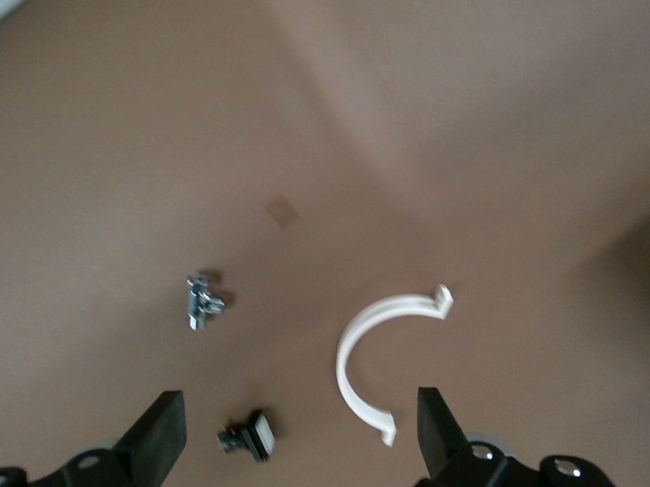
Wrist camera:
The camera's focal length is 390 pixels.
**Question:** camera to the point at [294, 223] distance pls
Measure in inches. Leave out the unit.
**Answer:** 16.1

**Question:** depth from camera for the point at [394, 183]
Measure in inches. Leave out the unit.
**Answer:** 15.6

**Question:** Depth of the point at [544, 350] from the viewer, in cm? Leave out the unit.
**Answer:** 44.6

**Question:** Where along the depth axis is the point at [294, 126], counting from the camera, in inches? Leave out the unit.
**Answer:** 15.1

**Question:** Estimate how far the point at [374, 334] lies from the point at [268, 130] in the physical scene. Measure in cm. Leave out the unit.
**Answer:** 24.6

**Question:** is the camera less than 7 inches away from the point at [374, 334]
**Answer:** No.

